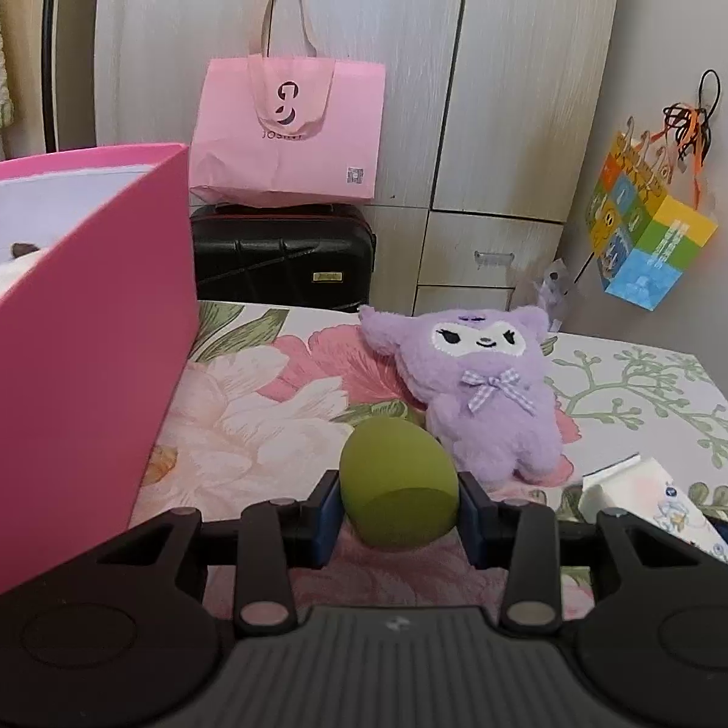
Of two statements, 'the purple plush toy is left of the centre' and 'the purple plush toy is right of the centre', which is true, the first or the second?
the second
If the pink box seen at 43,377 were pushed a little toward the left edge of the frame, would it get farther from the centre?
yes
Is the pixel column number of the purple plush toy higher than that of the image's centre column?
yes
